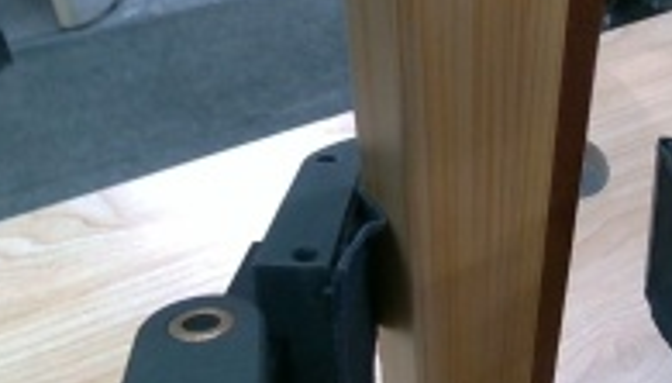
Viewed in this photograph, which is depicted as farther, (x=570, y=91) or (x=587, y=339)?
(x=587, y=339)

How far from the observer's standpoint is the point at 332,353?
76mm

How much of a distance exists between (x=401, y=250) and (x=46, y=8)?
1.694m

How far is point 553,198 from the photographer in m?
0.078

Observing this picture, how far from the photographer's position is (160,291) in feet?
1.119

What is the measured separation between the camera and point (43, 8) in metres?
1.622

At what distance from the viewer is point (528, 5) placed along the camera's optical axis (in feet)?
0.216

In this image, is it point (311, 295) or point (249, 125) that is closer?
point (311, 295)

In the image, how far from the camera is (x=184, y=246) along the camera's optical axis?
0.357 meters

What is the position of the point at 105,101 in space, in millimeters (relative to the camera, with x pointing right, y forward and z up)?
(-408, 1422, 163)

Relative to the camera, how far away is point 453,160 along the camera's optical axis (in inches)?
2.86

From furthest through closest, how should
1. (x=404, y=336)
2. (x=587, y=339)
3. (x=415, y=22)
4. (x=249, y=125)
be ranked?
(x=249, y=125) > (x=587, y=339) > (x=404, y=336) > (x=415, y=22)

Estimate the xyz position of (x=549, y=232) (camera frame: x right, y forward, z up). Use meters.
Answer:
(0.024, 0.081, -0.005)

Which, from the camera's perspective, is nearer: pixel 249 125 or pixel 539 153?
pixel 539 153

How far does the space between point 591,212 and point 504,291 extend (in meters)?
0.297

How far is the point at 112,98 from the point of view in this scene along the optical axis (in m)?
1.431

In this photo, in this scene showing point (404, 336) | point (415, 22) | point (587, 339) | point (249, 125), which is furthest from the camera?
point (249, 125)

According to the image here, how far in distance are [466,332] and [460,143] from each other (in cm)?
2.5

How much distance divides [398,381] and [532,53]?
4.6 cm

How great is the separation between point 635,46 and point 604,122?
0.080 m

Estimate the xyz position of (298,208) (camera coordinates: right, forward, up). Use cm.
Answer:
(-0.4, 8.5, -0.2)

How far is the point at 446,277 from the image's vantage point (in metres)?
0.080
